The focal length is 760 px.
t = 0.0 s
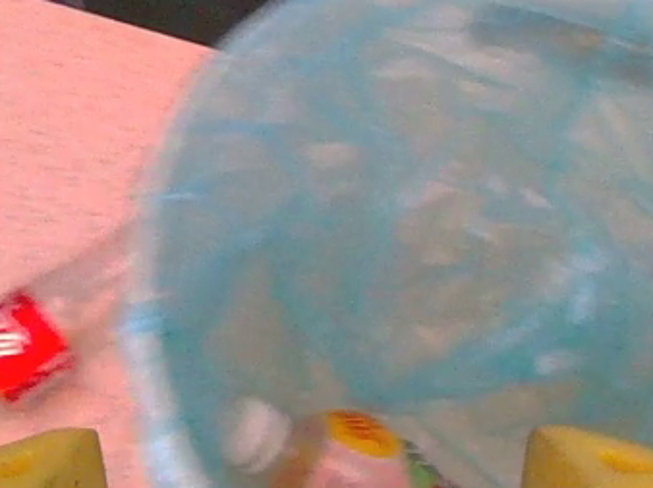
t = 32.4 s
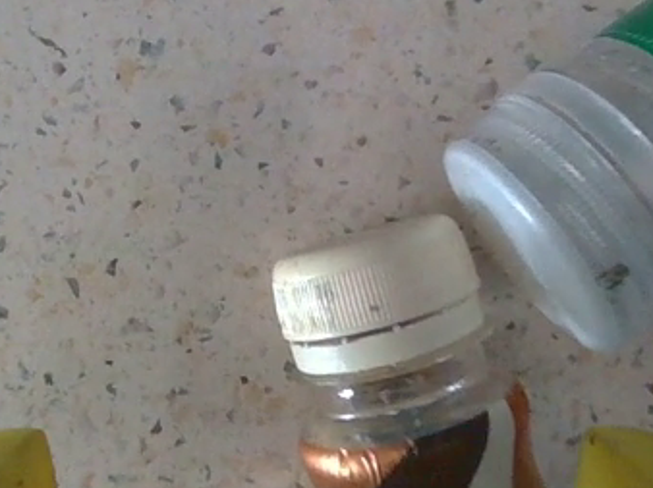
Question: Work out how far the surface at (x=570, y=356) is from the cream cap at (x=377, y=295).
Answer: 0.058 metres

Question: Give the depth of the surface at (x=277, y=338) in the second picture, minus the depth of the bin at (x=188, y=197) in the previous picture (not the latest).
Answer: -0.082 metres

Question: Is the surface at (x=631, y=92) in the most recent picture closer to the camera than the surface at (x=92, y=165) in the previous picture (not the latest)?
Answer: yes

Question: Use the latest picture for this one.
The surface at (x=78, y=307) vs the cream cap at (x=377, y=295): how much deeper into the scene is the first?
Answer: 0.023 metres

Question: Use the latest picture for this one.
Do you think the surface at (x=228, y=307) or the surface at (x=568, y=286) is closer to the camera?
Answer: the surface at (x=568, y=286)

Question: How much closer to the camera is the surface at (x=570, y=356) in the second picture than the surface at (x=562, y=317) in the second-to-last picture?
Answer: 0.212 metres

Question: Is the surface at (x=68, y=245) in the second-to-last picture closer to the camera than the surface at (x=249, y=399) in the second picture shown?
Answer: no

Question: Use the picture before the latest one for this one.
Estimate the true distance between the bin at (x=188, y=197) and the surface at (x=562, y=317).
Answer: 0.211 metres

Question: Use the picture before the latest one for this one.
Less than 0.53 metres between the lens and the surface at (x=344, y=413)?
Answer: yes

